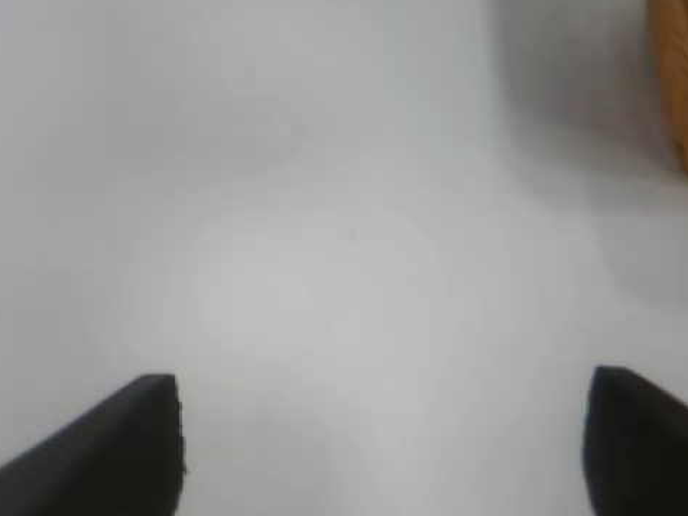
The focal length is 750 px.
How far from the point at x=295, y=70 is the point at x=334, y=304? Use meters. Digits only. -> 0.14
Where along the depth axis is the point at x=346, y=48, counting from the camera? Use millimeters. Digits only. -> 429
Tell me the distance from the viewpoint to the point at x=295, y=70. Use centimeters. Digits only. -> 42
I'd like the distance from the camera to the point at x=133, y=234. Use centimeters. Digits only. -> 38
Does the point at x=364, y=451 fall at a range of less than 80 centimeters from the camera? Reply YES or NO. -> YES.
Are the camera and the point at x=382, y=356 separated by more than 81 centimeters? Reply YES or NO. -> NO.
